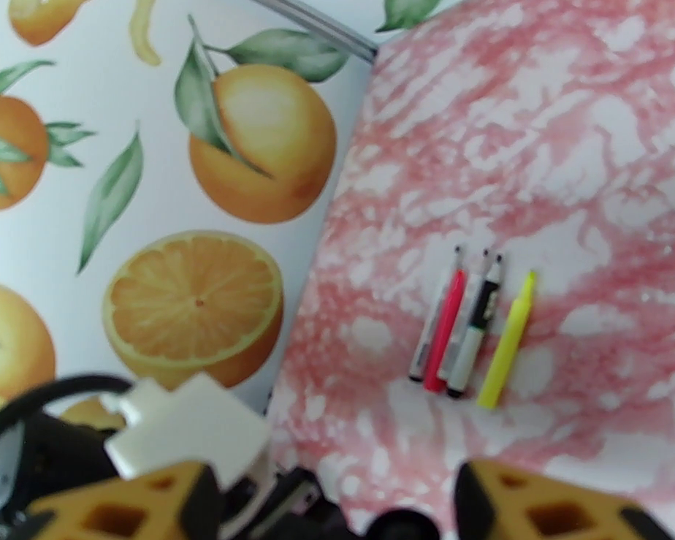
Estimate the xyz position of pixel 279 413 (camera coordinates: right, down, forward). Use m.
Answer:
(-0.085, 0.212, 0.698)

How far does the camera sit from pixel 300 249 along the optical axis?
84.4 centimetres

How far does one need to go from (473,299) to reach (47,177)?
62.6cm

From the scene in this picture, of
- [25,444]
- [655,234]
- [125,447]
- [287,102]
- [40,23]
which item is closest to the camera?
[125,447]

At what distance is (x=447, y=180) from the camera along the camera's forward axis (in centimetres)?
53.1

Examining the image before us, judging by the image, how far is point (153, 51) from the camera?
70.0 cm

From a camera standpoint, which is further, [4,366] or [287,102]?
[287,102]

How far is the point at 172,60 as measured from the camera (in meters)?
0.717

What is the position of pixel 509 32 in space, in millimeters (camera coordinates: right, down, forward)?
(204, -278, 499)

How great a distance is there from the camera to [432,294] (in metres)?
0.491

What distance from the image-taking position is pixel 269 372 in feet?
2.715

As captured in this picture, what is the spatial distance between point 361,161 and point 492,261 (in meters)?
0.351

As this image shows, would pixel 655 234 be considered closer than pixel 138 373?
Yes

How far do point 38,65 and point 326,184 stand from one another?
1.797 ft

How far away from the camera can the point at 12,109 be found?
596 mm

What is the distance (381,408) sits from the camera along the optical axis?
502 millimetres

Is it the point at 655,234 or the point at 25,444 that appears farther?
the point at 655,234

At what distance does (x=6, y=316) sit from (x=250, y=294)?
41.3 cm

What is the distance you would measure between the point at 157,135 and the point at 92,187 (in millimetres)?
133

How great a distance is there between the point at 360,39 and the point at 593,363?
748 millimetres

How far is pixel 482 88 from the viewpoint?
1.710 feet

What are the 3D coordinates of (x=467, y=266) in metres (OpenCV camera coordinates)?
(0.125, -0.003, 0.461)

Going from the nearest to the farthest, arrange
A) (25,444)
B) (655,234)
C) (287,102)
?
(25,444), (655,234), (287,102)
